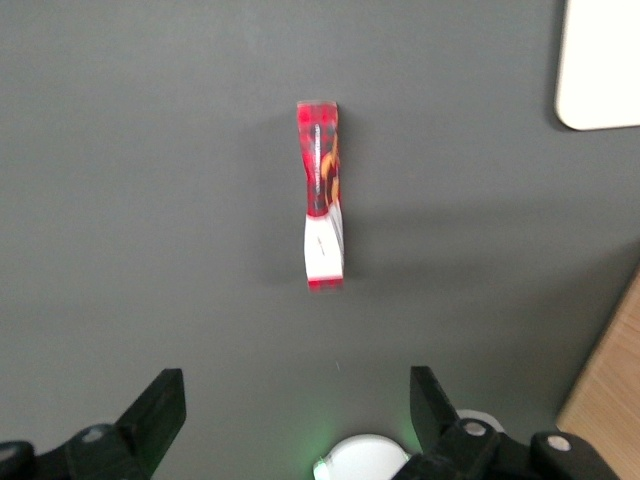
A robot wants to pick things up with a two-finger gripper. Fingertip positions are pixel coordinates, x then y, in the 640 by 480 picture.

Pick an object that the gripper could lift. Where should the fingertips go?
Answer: [[297, 200], [339, 198]]

